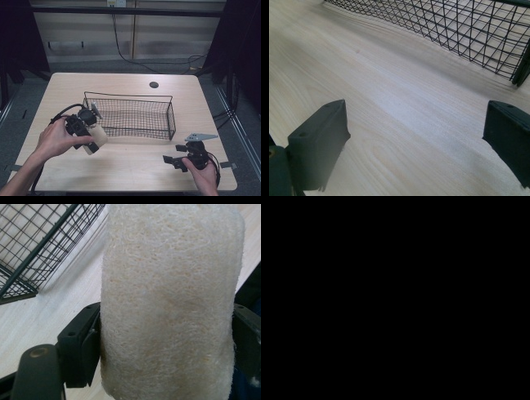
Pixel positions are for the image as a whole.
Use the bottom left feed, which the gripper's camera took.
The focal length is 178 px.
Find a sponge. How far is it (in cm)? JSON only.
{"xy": [169, 302], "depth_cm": 6.3}
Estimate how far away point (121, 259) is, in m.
0.063
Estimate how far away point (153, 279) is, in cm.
6.1
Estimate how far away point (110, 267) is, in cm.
6.5
